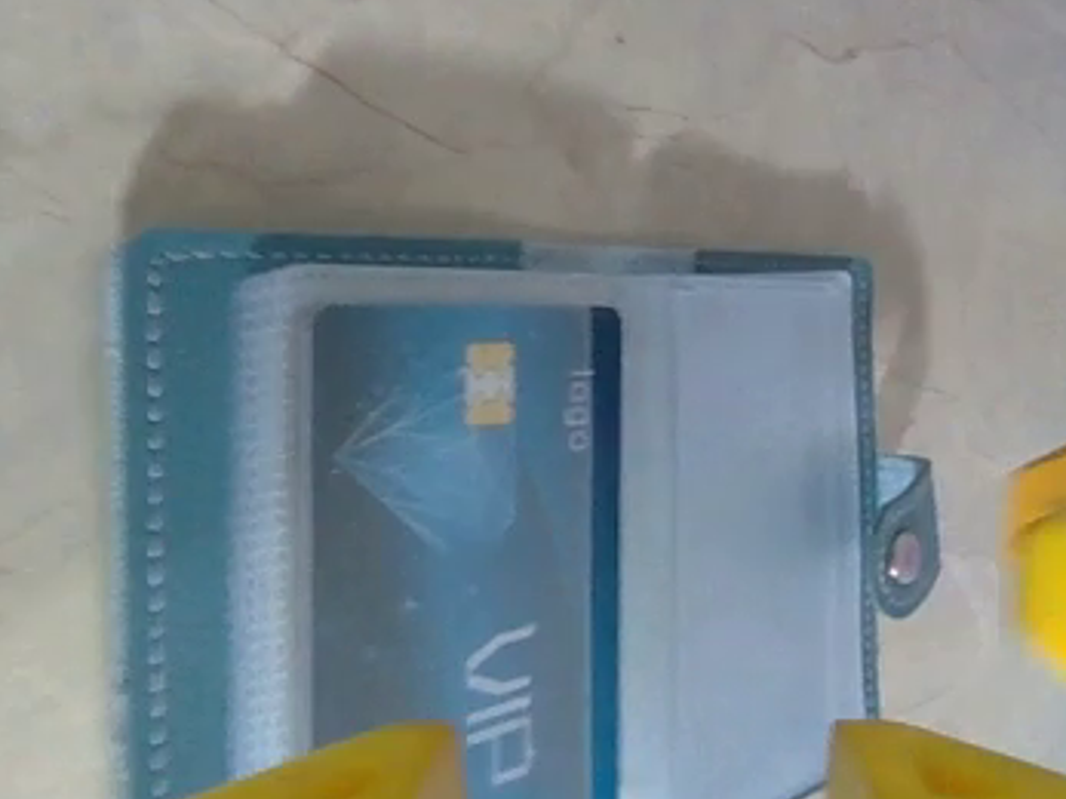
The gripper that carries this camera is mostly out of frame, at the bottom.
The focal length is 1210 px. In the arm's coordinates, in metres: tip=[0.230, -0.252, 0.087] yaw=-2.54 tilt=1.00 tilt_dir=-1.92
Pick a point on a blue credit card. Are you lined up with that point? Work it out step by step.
Blue credit card: at (462, 419)
Going straight down, the gripper lands at: (183, 671)
Offset right in the image ≈ 0.034 m
Offset up in the image ≈ 0.027 m
Image right, in the arm's axes = (cos(yaw), sin(yaw)) = (cos(-2.54), sin(-2.54)) = (-0.824, -0.566)
Image up, in the arm's axes = (-sin(yaw), cos(yaw)) = (0.566, -0.824)
Move = offset right * image right + offset up * image up = 0.034 * (-0.824, -0.566) + 0.027 * (0.566, -0.824) = (-0.013, -0.041) m
Target = tip + move = (0.230, -0.252) + (-0.013, -0.041) = (0.217, -0.293) m
Distance to move = sqrt((-0.013)^2 + (-0.041)^2) = 0.043 m
Lined up (within 0.02 m)? 0.043 >= 0.02, so no
